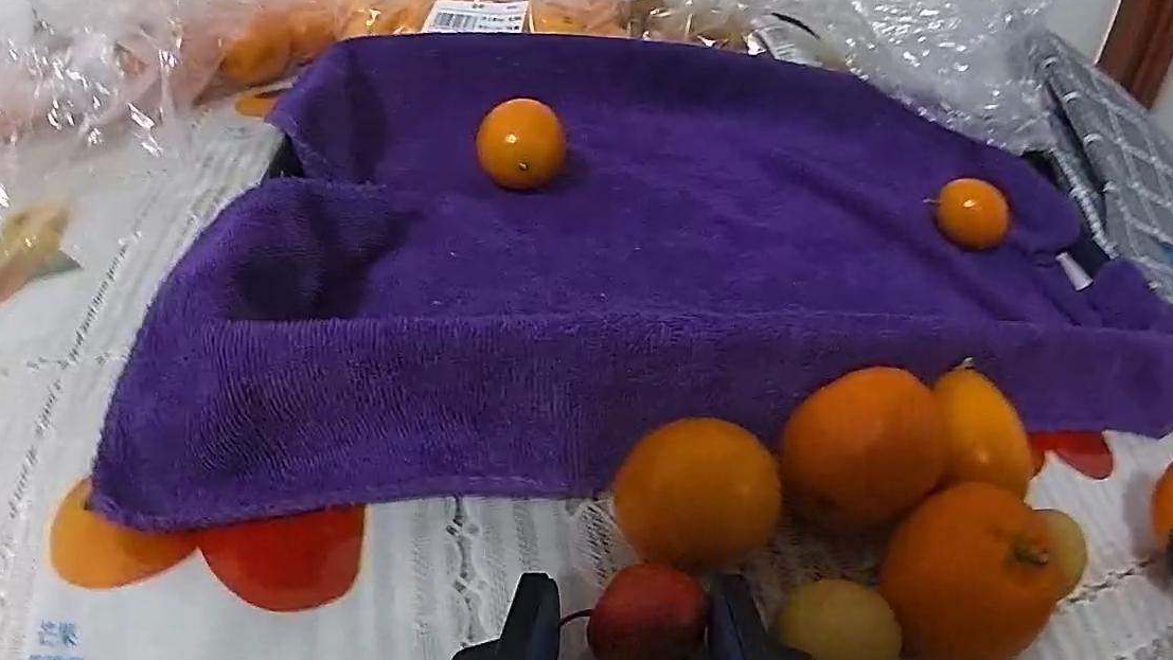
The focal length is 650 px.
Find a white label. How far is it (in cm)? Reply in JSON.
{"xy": [450, 15], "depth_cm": 29.5}
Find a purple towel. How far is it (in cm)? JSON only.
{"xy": [386, 326], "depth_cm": 12.1}
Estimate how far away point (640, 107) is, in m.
0.28
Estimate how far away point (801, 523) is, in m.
0.15
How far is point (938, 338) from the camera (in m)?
0.15
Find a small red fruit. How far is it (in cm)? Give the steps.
Pixel: (651, 612)
Opposite edges: (601, 596), (693, 653)
Apparent size = sqrt((693 - 601)^2 + (653 - 596)^2) = 108 px
Physical size: about 2.0 cm
Distance from the camera = focal length * physical size / apparent size = 650 * 2.0 / 108 = 12.0 cm
